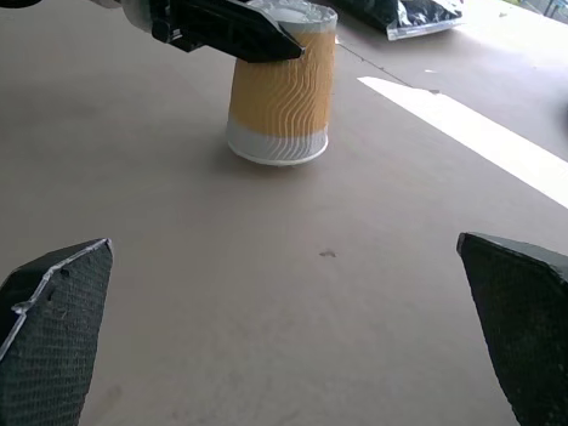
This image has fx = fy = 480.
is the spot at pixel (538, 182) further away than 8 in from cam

yes

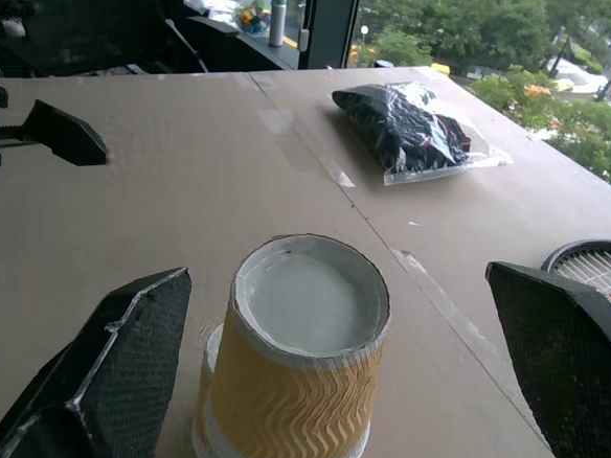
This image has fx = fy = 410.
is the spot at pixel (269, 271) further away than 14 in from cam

no

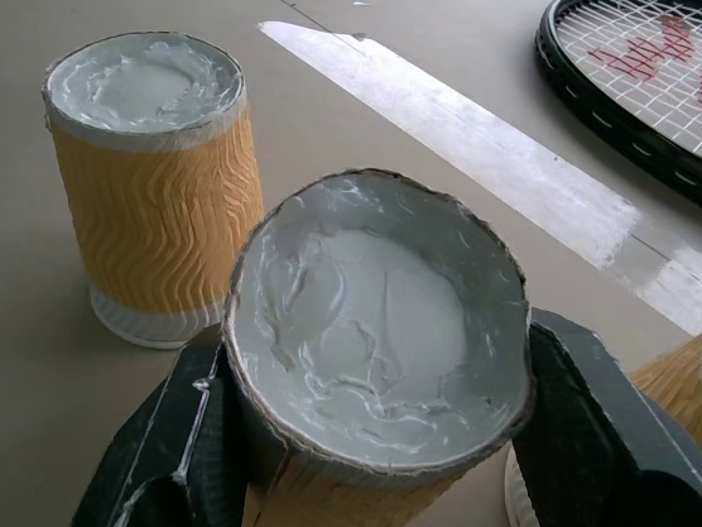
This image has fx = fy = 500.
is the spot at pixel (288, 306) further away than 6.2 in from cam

no

